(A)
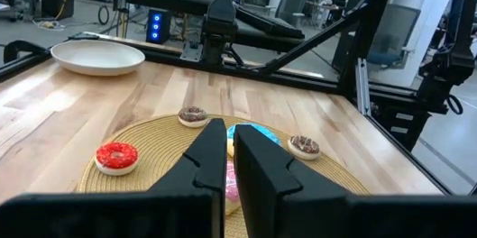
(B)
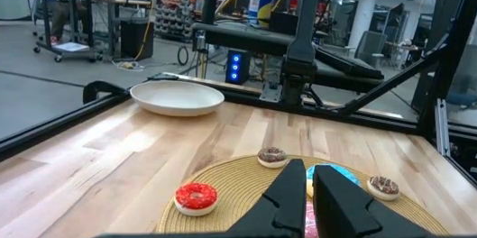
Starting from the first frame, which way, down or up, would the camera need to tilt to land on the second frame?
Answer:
Up.
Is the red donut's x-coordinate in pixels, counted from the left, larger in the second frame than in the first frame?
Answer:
Yes.
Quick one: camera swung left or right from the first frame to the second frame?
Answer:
Left.
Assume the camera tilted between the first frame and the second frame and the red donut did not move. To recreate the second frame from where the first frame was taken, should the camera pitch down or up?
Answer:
Up.
